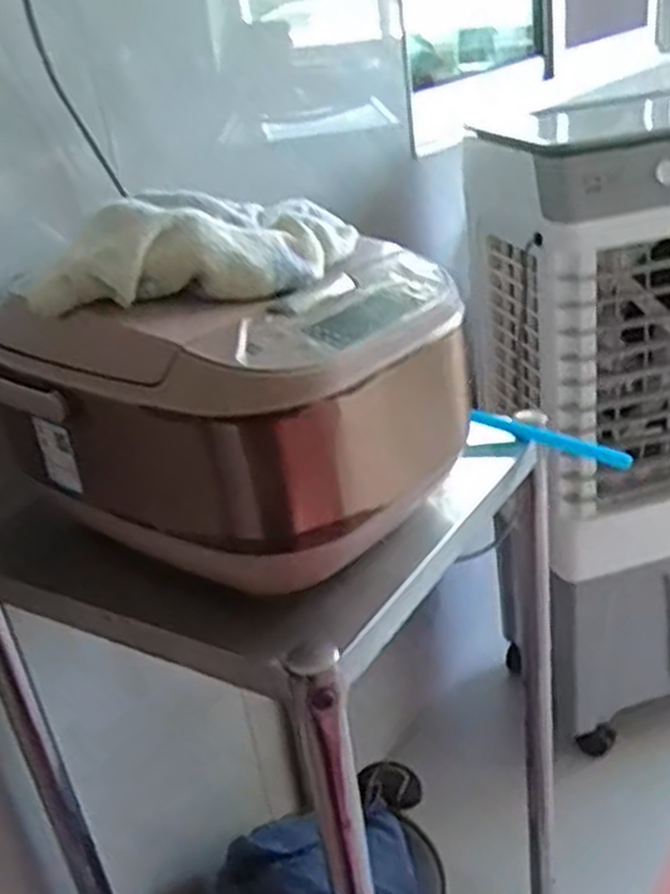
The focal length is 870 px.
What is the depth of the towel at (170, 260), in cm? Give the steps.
Edge pixels: (35, 275), (355, 249)
Physical span ≈ 23.1 cm
Span in the image = √((355 - 35)² + (275 - 249)²) = 321 px
Distance = focal length × physical span / span in the image = 870 × 23.1 / 321 = 62.6 cm
